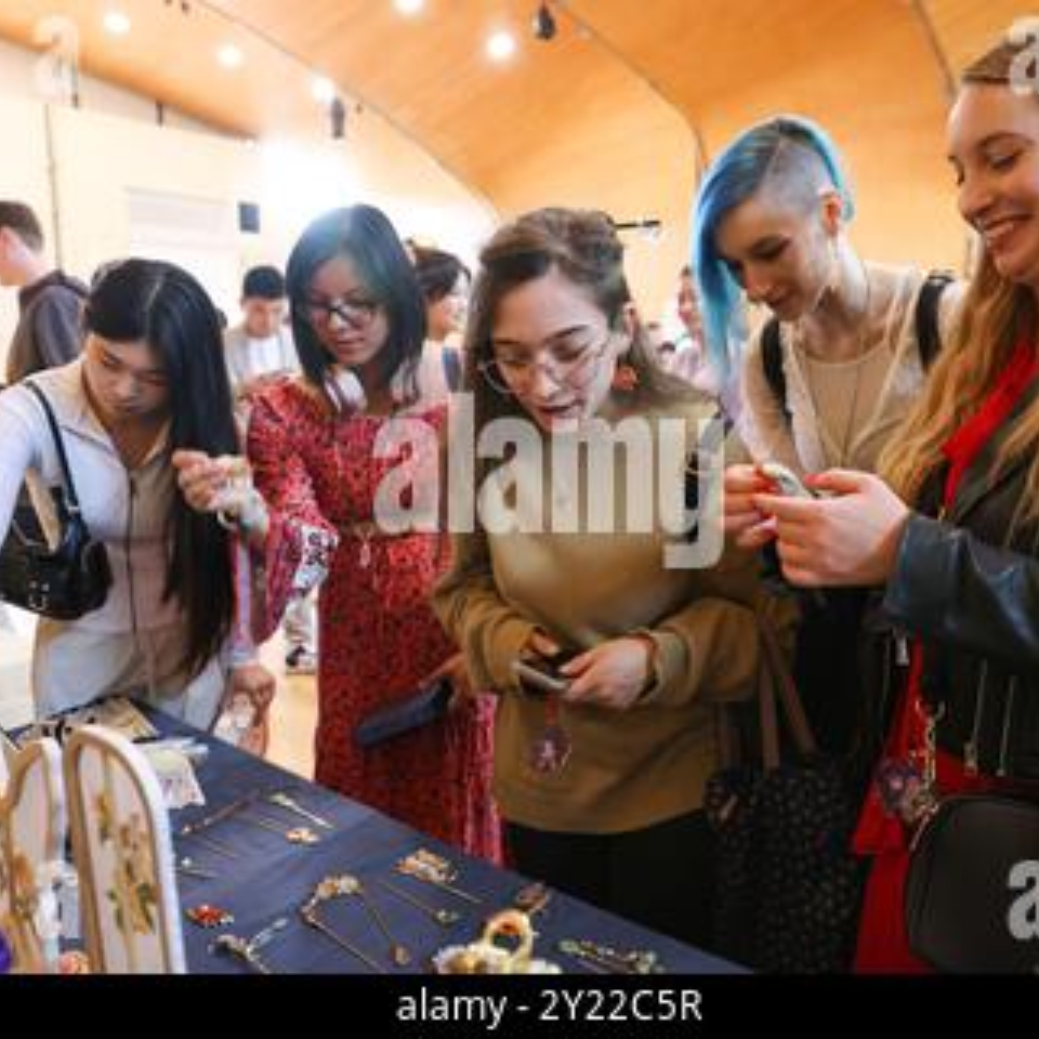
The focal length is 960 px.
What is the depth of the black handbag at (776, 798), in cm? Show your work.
Endpoints: (772, 624), (783, 973)
Actual size ≈ 39.7 cm
Size in the image = √((783 - 772)² + (973 - 624)²) = 349 px
Distance from the camera = focal length × actual size / size in the image = 960 × 39.7 / 349 = 109.2 cm
